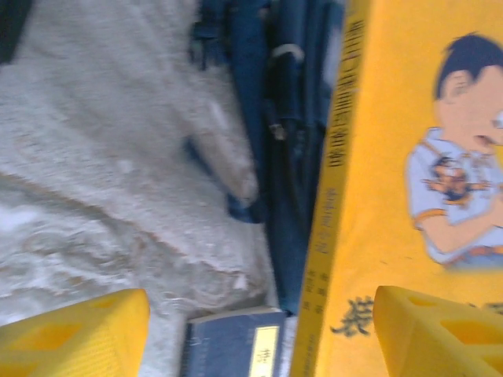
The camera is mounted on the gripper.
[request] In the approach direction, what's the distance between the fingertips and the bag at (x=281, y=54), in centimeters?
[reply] 29cm.
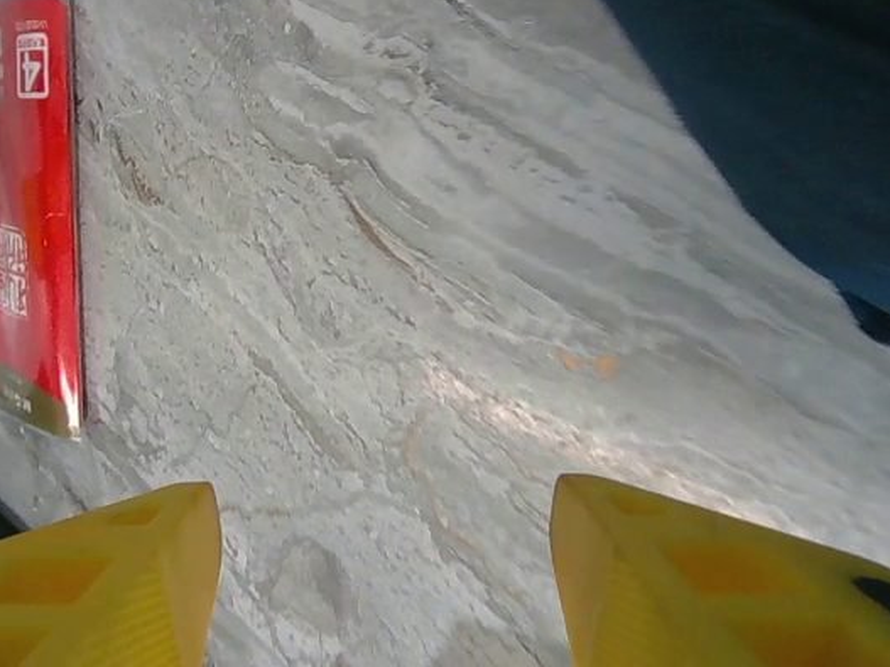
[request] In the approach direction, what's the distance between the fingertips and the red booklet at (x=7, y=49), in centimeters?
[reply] 18cm.
